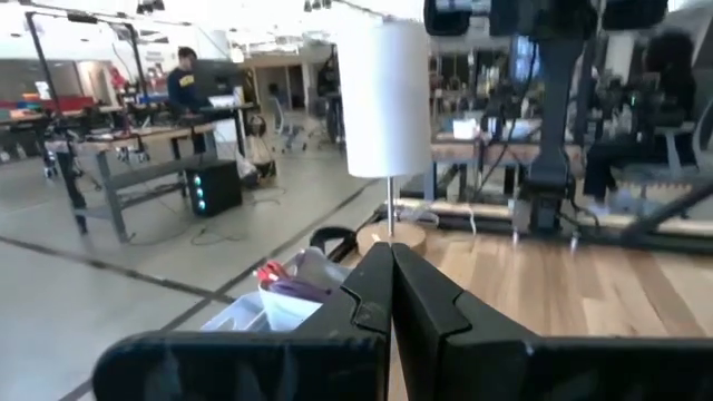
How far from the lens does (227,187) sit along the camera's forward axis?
3743mm

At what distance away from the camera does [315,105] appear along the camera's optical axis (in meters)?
5.70

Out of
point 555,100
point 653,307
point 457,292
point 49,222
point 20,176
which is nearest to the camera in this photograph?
point 457,292

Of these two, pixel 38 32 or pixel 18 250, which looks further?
pixel 38 32

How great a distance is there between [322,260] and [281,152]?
18.417 feet

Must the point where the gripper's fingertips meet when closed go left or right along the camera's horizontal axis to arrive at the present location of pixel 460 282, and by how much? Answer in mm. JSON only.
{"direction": "right", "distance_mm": 164}

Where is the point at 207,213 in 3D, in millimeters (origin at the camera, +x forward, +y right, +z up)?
(3577, -1503, -94)

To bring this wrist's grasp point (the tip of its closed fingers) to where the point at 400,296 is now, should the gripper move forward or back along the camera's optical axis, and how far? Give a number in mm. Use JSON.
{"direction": "back", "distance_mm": 22}

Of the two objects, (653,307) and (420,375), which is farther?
(653,307)

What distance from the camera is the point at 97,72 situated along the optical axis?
4.10 m

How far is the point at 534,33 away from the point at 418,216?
1.948 ft

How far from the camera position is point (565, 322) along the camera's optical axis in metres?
0.50

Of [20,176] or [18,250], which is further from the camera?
[20,176]

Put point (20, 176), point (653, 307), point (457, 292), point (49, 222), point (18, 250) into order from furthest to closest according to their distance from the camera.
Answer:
point (20, 176), point (49, 222), point (18, 250), point (653, 307), point (457, 292)

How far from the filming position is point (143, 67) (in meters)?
4.28

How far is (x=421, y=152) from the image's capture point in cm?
64.5

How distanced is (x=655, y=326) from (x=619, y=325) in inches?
1.71

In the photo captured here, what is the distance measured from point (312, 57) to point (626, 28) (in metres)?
5.91

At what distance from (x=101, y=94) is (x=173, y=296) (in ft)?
10.62

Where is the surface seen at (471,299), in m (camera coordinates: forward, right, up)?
(0.071, 0.022, -0.019)

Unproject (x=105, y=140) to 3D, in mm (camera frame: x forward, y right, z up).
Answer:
(2939, -2087, 518)

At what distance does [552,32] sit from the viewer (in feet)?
0.91

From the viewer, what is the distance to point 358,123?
0.62 meters

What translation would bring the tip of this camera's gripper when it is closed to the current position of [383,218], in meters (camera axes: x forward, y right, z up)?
(0.774, 0.050, -0.018)

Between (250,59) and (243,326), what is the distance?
5.63m

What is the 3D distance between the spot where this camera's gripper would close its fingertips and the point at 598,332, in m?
0.50

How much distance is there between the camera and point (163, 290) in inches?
92.01
